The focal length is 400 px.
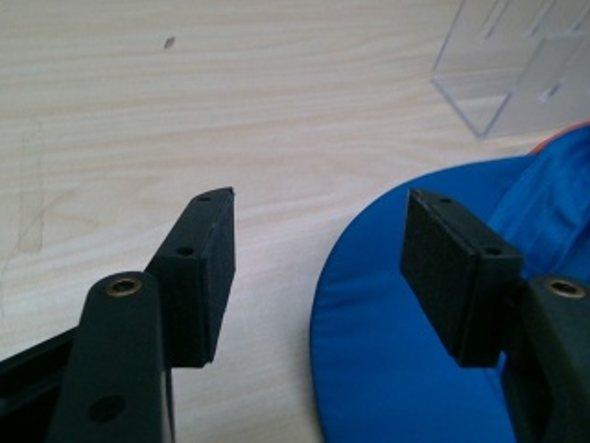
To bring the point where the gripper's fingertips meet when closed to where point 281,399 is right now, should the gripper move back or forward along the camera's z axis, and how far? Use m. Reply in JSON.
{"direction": "forward", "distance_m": 0.040}

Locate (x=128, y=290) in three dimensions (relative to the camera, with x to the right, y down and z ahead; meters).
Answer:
(-0.030, 0.013, 0.072)

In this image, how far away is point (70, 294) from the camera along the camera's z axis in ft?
0.532

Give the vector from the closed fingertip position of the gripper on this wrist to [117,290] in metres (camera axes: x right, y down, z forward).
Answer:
(-0.037, 0.017, -0.035)

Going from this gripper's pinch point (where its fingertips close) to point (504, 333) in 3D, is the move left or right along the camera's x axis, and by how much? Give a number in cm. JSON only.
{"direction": "right", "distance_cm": 3.6}

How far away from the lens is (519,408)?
68mm

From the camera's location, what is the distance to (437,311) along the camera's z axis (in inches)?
3.53

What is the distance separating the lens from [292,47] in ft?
0.941

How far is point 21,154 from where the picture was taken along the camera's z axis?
20.2cm

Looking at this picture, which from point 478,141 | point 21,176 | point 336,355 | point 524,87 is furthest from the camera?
point 478,141

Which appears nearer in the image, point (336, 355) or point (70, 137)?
point (336, 355)

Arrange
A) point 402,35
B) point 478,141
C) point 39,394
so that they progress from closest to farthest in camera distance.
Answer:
point 39,394, point 478,141, point 402,35

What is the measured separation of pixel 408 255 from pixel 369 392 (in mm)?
65

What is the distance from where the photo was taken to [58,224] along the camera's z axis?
181mm

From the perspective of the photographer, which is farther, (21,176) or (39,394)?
(21,176)

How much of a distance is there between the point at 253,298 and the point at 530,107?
0.197 meters

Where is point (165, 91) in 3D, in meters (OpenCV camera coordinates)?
(-0.079, -0.079, 0.244)

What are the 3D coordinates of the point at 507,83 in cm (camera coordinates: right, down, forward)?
(15.2, -9.8, 28.5)

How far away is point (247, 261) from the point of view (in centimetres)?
18.0

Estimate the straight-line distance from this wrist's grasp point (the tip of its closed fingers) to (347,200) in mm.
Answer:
103

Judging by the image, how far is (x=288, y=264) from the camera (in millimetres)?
181

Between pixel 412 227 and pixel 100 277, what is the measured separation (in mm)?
131

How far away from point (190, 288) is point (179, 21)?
274mm

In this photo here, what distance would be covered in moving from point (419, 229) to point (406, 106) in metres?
0.183

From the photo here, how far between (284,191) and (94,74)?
14.6cm

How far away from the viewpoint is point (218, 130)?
0.228m

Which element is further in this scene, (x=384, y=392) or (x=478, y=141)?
(x=478, y=141)
